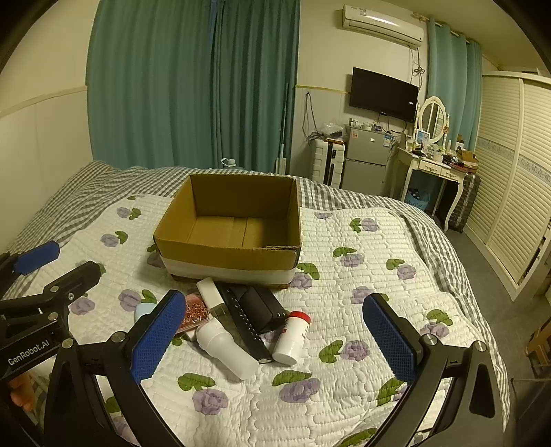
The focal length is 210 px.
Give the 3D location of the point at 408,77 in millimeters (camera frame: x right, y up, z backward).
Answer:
(1366, 1583, -1420)

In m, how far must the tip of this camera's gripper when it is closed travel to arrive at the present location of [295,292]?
0.230

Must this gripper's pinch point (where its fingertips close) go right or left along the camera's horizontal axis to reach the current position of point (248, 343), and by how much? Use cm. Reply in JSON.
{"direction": "left", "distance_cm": 3.6}

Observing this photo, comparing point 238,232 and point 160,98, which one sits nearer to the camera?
point 238,232

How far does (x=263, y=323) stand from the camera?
0.275m

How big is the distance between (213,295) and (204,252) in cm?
6.9

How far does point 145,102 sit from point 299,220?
1483 millimetres

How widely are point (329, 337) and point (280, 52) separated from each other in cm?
237.3

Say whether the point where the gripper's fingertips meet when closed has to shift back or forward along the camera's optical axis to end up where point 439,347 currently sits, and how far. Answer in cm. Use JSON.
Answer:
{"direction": "back", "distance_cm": 7.6}

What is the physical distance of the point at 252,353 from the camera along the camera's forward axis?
9.34 inches

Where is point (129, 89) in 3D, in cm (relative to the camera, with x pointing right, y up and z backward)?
(-92.4, 89.6, -88.0)

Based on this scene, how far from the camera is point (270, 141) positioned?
2177mm

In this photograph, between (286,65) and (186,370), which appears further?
(286,65)

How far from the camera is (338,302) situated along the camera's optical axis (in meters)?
0.324

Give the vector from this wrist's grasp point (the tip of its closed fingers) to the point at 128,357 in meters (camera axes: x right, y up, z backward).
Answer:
(-0.053, -0.008, 0.078)

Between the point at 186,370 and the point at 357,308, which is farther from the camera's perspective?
the point at 357,308

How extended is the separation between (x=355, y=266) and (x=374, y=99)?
2.009 meters

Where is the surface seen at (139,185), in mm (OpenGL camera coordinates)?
(-421, 142, -552)

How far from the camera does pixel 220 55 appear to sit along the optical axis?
5.432 feet

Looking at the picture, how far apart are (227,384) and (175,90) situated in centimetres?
188.1

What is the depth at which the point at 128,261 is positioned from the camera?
33.6cm

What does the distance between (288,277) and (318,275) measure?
0.076m

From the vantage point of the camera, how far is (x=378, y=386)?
6.82 inches

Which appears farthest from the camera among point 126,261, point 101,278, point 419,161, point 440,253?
point 419,161

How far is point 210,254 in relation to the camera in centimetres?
27.9

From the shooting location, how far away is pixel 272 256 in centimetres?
28.3

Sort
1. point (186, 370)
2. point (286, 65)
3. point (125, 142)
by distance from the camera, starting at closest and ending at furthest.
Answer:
point (186, 370) < point (125, 142) < point (286, 65)
